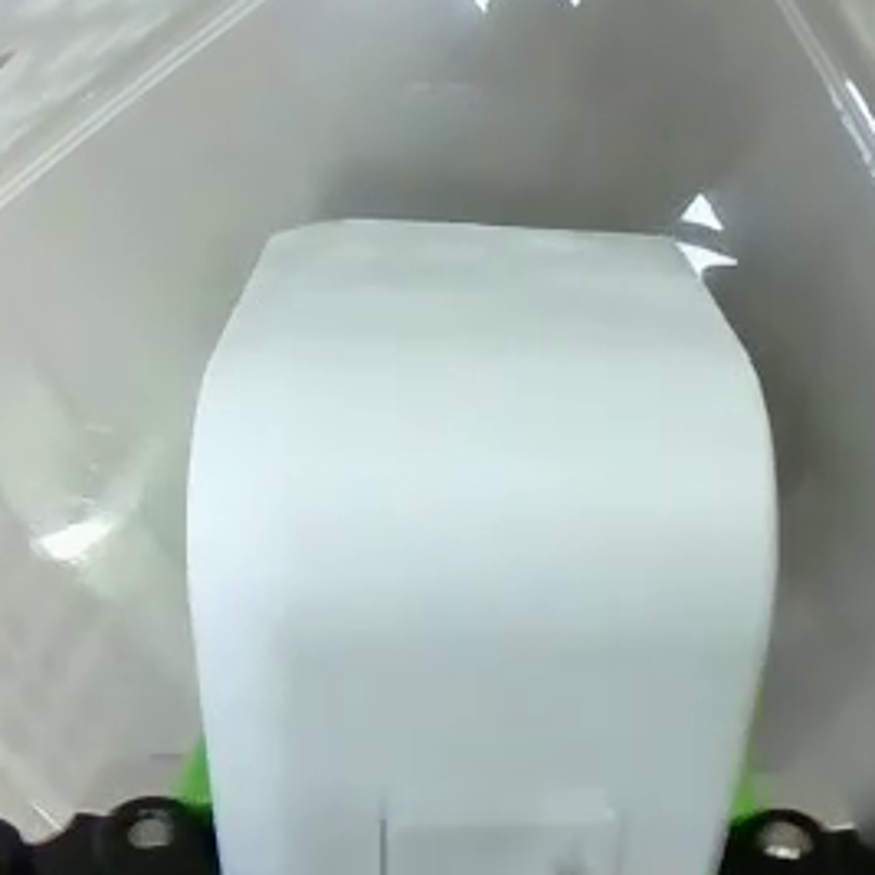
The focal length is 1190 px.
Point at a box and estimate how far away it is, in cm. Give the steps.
Location: (480, 542)
Edge pixels: (198, 648), (765, 648)
Span in pixels = 765 - 198 = 567 px
True span: about 4.2 cm
Distance from the camera = focal length * true span / span in pixels = 1190 * 4.2 / 567 = 8.8 cm
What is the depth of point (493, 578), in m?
0.082
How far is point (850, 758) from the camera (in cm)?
18.8
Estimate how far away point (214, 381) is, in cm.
8.7
